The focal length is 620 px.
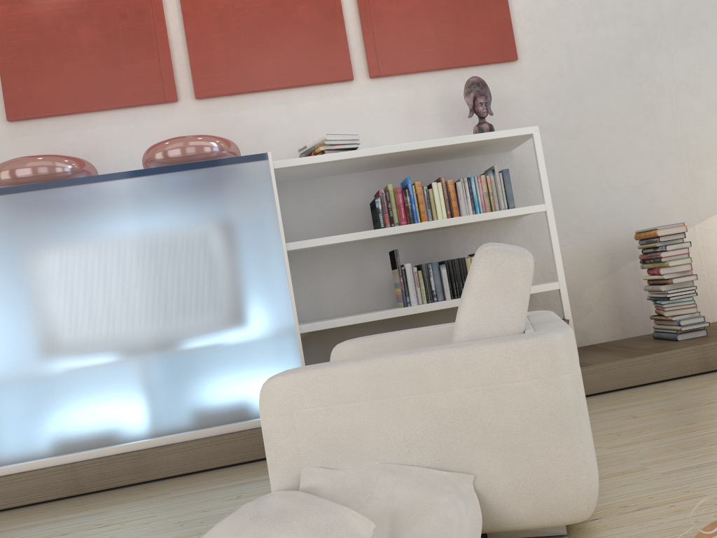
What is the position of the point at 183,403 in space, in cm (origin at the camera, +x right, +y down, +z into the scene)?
(-88, 68, 313)

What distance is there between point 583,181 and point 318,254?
1.85m

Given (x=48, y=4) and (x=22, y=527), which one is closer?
(x=22, y=527)

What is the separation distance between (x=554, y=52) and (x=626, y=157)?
0.86 metres

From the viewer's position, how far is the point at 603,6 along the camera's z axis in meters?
4.25

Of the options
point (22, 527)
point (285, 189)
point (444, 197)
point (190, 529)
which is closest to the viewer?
point (190, 529)

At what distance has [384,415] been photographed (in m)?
1.73

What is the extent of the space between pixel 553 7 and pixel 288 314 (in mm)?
2801

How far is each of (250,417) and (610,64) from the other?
331 cm

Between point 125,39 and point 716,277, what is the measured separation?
164 inches

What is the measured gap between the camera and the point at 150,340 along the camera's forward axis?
3125 millimetres

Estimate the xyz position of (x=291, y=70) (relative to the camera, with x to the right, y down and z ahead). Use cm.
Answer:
(-42, -126, 393)

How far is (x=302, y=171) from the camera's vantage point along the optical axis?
3661 millimetres

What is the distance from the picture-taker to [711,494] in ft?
6.10

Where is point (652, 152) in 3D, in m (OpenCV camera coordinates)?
(2.01, -0.80, 4.24)

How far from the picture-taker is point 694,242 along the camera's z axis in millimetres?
4245

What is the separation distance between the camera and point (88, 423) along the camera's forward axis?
3069 millimetres

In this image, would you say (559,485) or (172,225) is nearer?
(559,485)

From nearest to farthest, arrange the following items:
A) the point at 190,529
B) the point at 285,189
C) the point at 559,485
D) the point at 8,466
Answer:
the point at 559,485
the point at 190,529
the point at 8,466
the point at 285,189

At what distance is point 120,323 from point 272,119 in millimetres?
1610

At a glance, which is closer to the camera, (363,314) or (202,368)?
(202,368)

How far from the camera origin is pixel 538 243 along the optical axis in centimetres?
411

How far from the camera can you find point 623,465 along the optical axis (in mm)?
2230
